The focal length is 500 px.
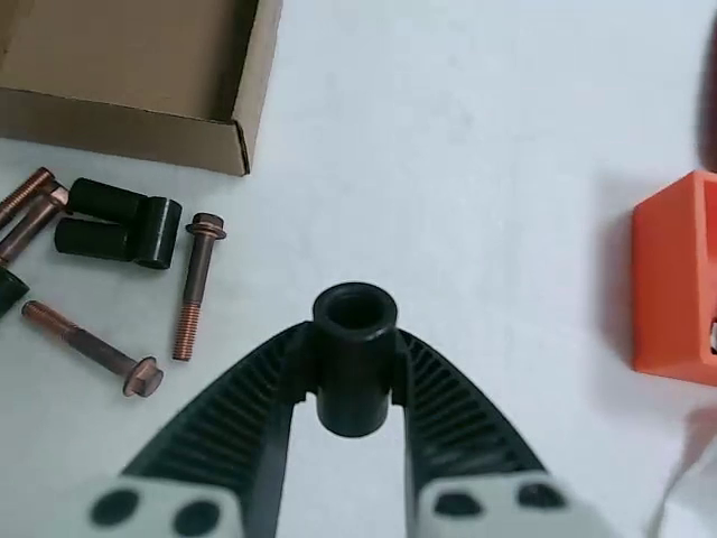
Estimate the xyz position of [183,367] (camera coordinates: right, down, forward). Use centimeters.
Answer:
(-9.0, 4.8, 24.6)

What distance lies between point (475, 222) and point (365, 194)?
64 millimetres

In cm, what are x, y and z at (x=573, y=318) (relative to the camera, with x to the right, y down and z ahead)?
(11.3, 2.7, 27.8)

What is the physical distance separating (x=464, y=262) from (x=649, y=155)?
14.2 centimetres

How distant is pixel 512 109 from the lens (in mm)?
311

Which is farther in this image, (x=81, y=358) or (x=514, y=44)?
(x=514, y=44)

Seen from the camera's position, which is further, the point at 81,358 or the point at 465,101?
the point at 465,101

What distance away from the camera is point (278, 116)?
0.289 meters

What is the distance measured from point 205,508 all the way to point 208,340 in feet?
0.613

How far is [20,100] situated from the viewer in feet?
0.758

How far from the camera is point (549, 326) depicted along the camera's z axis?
0.275 m

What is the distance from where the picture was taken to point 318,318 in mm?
122

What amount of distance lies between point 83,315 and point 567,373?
0.248 meters

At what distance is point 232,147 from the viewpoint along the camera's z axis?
0.818 ft

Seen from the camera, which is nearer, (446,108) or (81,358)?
(81,358)

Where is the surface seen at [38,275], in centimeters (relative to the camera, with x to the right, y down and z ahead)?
(-16.3, 0.3, 25.1)

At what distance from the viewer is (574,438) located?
260 millimetres

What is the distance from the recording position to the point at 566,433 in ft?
0.855

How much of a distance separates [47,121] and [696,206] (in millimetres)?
320

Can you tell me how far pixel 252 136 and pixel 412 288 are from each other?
0.388 ft

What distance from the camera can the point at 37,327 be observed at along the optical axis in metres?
0.244
